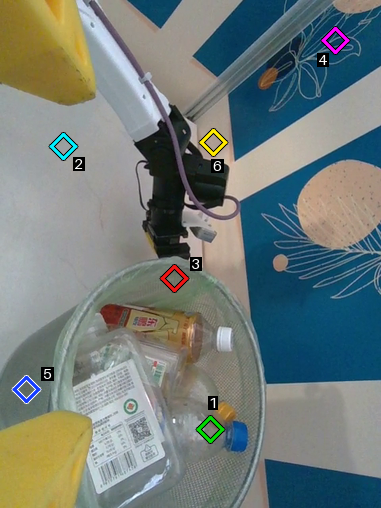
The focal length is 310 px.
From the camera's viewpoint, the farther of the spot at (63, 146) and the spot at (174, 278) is the spot at (63, 146).
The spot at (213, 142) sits 91 cm from the camera.
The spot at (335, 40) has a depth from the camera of 67 cm.
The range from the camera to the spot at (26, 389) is 31 cm.
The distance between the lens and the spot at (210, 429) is 34 cm.
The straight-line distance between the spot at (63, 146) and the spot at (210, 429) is 57 cm.
